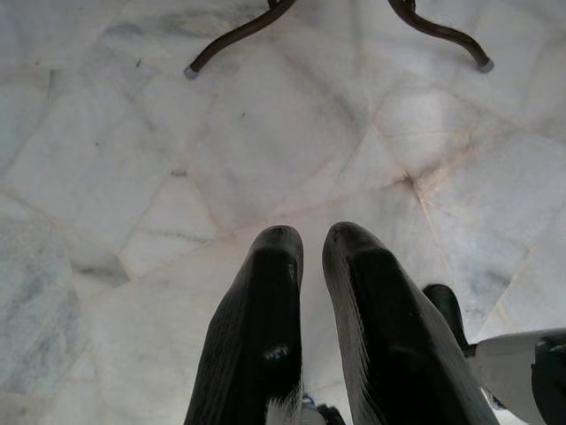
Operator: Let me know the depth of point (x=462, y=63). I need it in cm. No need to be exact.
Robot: 74 centimeters.
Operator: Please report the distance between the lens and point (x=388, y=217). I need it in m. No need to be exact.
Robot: 0.68 meters.
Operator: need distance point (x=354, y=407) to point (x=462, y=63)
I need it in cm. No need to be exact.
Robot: 84 centimeters.
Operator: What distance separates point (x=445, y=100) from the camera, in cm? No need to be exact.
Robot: 73 centimeters.
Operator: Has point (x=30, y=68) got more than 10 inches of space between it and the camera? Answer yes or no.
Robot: Yes.
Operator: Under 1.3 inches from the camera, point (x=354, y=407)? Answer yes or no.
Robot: No.
